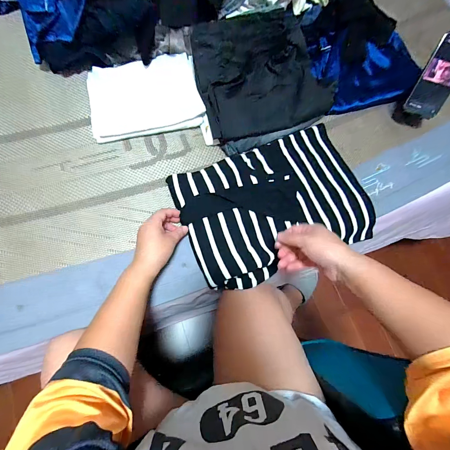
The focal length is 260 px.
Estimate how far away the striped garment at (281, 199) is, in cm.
54.1
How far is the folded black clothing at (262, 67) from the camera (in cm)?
58.4
